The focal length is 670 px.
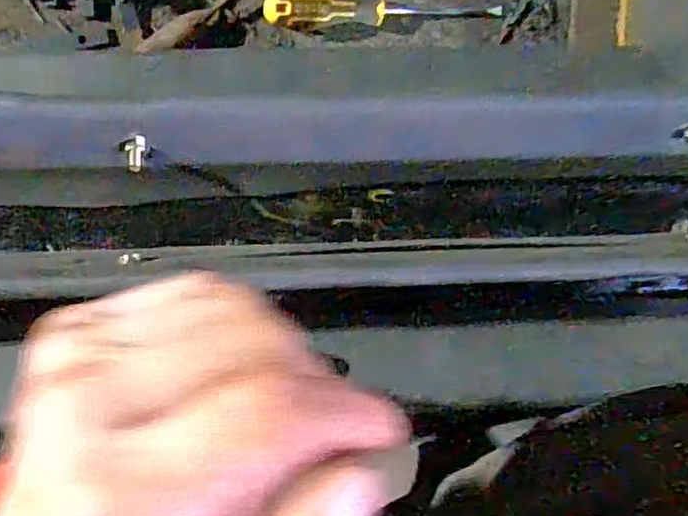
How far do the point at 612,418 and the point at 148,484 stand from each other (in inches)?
11.01

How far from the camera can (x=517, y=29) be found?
26.21 inches

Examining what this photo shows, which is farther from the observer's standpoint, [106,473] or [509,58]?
[509,58]

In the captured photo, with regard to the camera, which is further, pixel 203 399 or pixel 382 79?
pixel 382 79

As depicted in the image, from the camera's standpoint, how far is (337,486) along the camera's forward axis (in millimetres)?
146

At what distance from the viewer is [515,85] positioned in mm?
670

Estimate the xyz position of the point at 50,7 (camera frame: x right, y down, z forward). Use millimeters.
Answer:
(-263, -226, 563)

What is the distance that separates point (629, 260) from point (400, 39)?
31.1 centimetres

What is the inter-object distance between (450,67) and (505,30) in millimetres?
59

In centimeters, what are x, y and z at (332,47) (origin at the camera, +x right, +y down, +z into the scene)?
(-1.3, -19.3, 61.6)

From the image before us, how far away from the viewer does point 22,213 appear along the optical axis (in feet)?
1.126

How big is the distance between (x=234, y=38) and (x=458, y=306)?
0.314 metres

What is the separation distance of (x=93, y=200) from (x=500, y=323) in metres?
0.278

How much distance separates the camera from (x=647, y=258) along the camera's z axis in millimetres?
432

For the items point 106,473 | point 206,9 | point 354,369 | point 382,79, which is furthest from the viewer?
point 382,79

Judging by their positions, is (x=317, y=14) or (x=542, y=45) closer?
(x=317, y=14)

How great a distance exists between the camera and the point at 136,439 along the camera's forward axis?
132 mm

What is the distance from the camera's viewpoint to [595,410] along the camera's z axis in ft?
1.186

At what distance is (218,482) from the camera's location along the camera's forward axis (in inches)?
5.29

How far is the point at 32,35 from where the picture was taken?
0.558 meters

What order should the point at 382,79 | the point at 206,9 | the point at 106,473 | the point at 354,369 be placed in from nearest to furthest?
the point at 106,473 < the point at 354,369 < the point at 206,9 < the point at 382,79

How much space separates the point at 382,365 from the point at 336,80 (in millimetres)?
283

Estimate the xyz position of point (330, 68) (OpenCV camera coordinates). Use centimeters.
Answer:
(-1.5, -17.5, 61.9)
